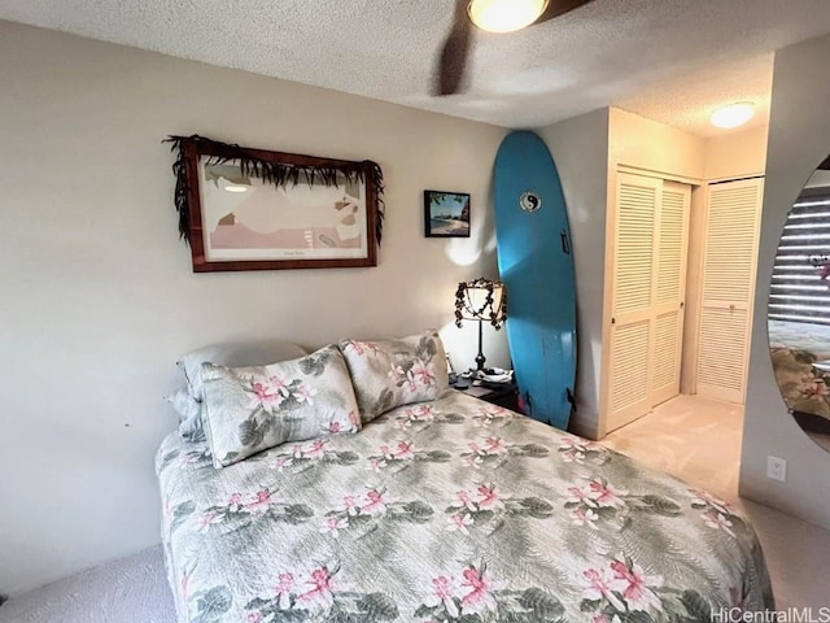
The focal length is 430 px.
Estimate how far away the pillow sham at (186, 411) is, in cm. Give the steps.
Endpoints: (183, 386), (201, 441)
Physical span ≈ 24.5 cm
Span in the image = sqrt((201 - 183)^2 + (441 - 386)^2) = 58 px
Depth = focal length * physical span / span in the image = 430 * 24.5 / 58 = 181.6 cm
